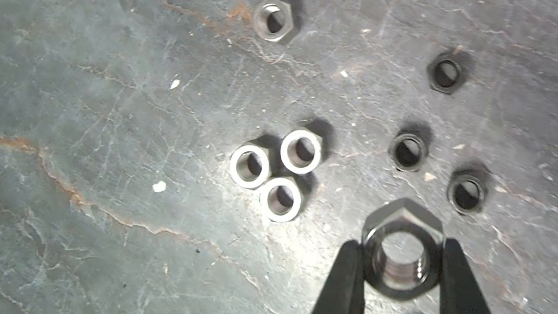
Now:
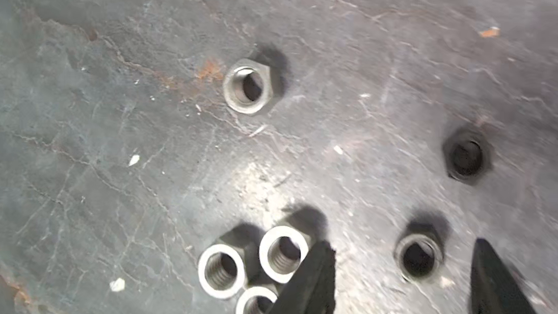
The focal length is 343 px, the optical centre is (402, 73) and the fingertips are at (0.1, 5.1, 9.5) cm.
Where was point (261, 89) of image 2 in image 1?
[281, 24]
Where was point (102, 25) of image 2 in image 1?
out of view
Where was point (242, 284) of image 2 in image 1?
[266, 177]
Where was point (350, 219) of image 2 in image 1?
[353, 129]
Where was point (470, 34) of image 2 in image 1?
out of view
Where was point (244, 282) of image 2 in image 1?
[268, 175]
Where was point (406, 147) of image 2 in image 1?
[398, 71]
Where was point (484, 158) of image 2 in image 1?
[460, 78]
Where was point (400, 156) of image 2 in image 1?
[394, 78]
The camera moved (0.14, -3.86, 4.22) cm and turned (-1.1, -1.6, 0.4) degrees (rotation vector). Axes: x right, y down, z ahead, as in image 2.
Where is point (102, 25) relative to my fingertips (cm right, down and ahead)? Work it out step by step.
Same point in image 1: out of view, so can't triangulate
Estimated depth ≈ 18.1 cm
Right of the camera = (x - centre x) · depth / focal length = (102 - 402) · 18.1 / 343 = -15.8 cm
Down from the camera = (y - centre y) · depth / focal length = (25 - 73) · 18.1 / 343 = -2.5 cm
From the fingertips = (right, down, depth) - fingertips = (-15.8, -2.5, 18.1) - (0.1, 5.1, 9.5) = (-15.9, -7.6, 8.6) cm
Would closing now pinch that exact spot? no
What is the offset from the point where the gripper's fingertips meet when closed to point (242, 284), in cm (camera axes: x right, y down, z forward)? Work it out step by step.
Same point in image 1: (266, 177)
Lens distortion: small
With the camera's turn undone = (266, 177) rotated by (1.1, 1.6, -0.4) degrees = (278, 170)
Disparity in y = 170 - 284 = -114 px
Pixels from centre = 170 - 73 = 97 px
Depth = (focal length · move down - pixels from centre · move ahead) / disparity = (343 · (-3.86) - 97 · 4.22) / (-114) = (-1323.98 - 409.34) / (-114) = -1733.32 / (-114) = 15.2 cm
Right of the camera ≈ -7.1 cm
Down from the camera ≈ 8.7 cm
From the fingertips = (right, down, depth) - fingertips = (-7.1, 8.7, 15.2) - (0.1, 5.1, 9.5) = (-7.2, 3.6, 5.7) cm
Would closing now pinch that exact spot? no
